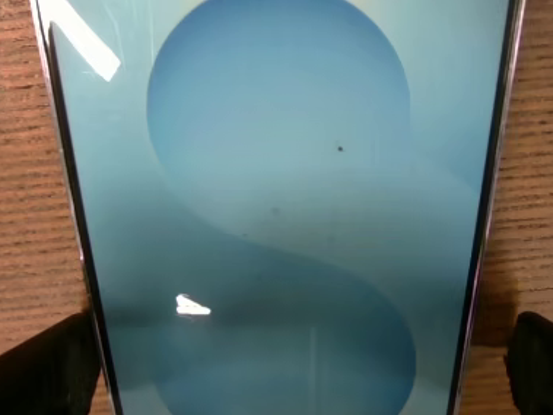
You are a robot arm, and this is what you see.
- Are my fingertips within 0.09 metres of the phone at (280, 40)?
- Yes
